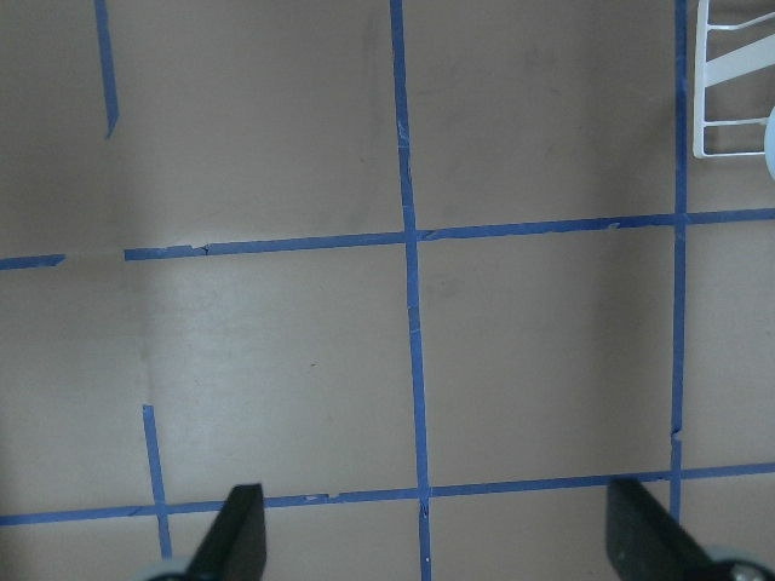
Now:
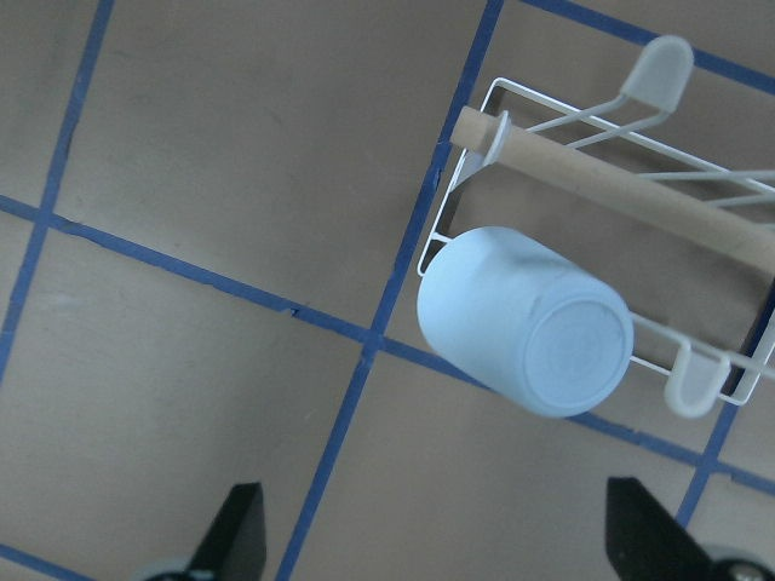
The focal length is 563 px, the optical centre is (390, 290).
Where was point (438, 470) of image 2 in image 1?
[759, 291]
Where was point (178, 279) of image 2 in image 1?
[524, 237]
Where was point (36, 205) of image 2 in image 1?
[402, 229]
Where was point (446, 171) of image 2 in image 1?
[688, 77]
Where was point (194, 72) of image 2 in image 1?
[482, 83]
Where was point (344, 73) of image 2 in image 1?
[590, 37]
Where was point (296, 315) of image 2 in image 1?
[619, 226]
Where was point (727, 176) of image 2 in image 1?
out of view
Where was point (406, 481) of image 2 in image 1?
[739, 309]
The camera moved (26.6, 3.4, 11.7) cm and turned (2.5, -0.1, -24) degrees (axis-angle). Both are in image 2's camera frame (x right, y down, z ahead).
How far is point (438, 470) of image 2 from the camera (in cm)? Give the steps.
Match in image 1: (759, 291)
Lens distortion: small
Corrected for the turn = (759, 291) rotated by (-2.5, 0.1, 24) degrees = (725, 466)
Parallax in x = 725 − 438 = 287 px
Pixels from centre = 725 − 390 = 335 px
Depth = (focal length × move right − pixels from centre × move ahead) ÷ parallax = (563 × 26.6 − 335 × 11.7) ÷ 287 = (14975.8 − 3919.5) ÷ 287 = 11056.3 ÷ 287 = 38.5 cm
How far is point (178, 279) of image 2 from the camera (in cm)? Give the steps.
Match in image 1: (524, 237)
Lens distortion: small
Corrected for the turn = (524, 237) rotated by (-2.5, 0.1, 24) degrees = (530, 320)
Parallax in x = 530 − 178 = 352 px
Pixels from centre = 530 − 390 = 140 px
Depth = (focal length × move right − pixels from centre × move ahead) ÷ parallax = (563 × 26.6 − 140 × 11.7) ÷ 352 = (14975.8 − 1638) ÷ 352 = 13337.8 ÷ 352 = 37.9 cm
